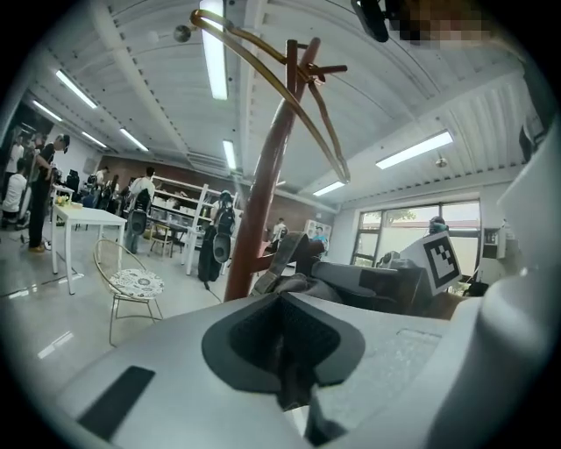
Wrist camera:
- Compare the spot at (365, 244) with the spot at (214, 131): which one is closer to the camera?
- The spot at (214, 131)
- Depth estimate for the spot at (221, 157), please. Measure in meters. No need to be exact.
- 3.4 metres
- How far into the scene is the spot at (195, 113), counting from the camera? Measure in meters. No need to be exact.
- 1.8 metres
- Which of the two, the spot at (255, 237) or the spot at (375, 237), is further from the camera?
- The spot at (375, 237)
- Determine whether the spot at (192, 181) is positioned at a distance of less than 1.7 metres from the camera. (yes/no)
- No
